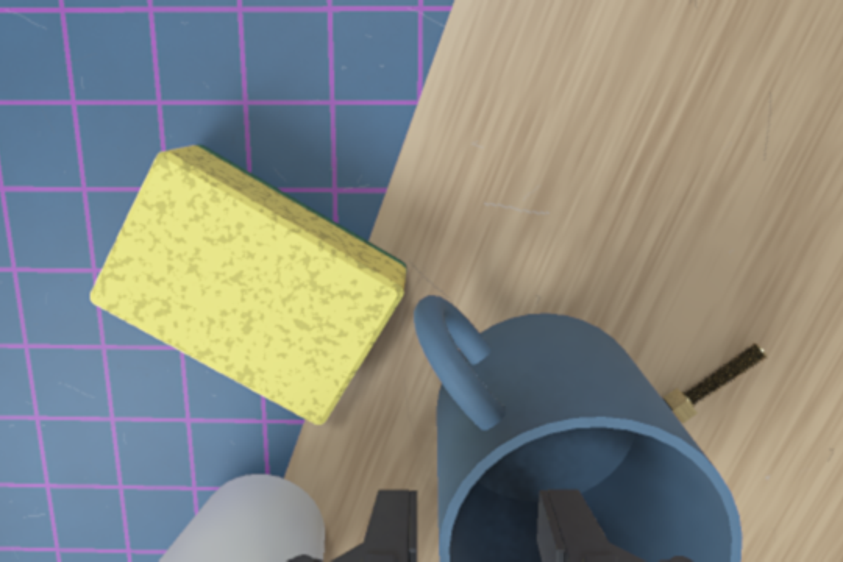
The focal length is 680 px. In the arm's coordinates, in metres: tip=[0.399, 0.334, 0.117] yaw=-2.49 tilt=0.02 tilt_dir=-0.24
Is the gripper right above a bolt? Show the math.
Bolt: at (712, 383)
Spot straight below the gripper: (457, 334)
Gap right in the picture ≈ 0.103 m
Gap up in the picture ≈ -0.017 m
Picture right, in the arm's axes = (cos(yaw), sin(yaw)) = (cos(-2.49), sin(-2.49)) = (-0.795, -0.606)
Picture up, in the arm's axes = (-sin(yaw), cos(yaw)) = (0.606, -0.795)
Move = gap right · picture right + gap up · picture up = 0.103 · (-0.795, -0.606) + (-0.017) · (0.606, -0.795) = (-0.092, -0.049) m
Target = tip + move = (0.399, 0.334) + (-0.092, -0.049) = (0.307, 0.285) m
Length of the move = √((-0.092)² + (-0.049)²) = 0.104 m
Lined up (within 0.02 m)? 0.104 ≥ 0.02, so no
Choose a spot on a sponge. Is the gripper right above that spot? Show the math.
Sponge: at (248, 280)
Spot straight below the gripper: (457, 334)
Gap right in the picture ≈ -0.075 m
Gap up in the picture ≈ 0.034 m
Picture right, in the arm's axes = (cos(yaw), sin(yaw)) = (cos(-2.49), sin(-2.49)) = (-0.795, -0.606)
Picture up, in the arm's axes = (-sin(yaw), cos(yaw)) = (0.606, -0.795)
Move = gap right · picture right + gap up · picture up = -0.075 · (-0.795, -0.606) + 0.034 · (0.606, -0.795) = (0.080, 0.018) m
Target = tip + move = (0.399, 0.334) + (0.080, 0.018) = (0.479, 0.352) m
Length of the move = √(0.080² + 0.018²) = 0.082 m
Lined up (within 0.02 m)? 0.082 ≥ 0.02, so no
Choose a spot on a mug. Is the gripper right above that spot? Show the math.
Mug: at (604, 464)
Spot straight below the gripper: (457, 334)
Gap right in the picture ≈ 0.063 m
Gap up in the picture ≈ -0.057 m
Picture right, in the arm's axes = (cos(yaw), sin(yaw)) = (cos(-2.49), sin(-2.49)) = (-0.795, -0.606)
Picture up, in the arm's axes = (-sin(yaw), cos(yaw)) = (0.606, -0.795)
Move = gap right · picture right + gap up · picture up = 0.063 · (-0.795, -0.606) + (-0.057) · (0.606, -0.795) = (-0.085, 0.007) m
Target = tip + move = (0.399, 0.334) + (-0.085, 0.007) = (0.314, 0.341) m
Length of the move = √((-0.085)² + 0.007²) = 0.085 m
Lined up (within 0.02 m)? 0.085 ≥ 0.02, so no
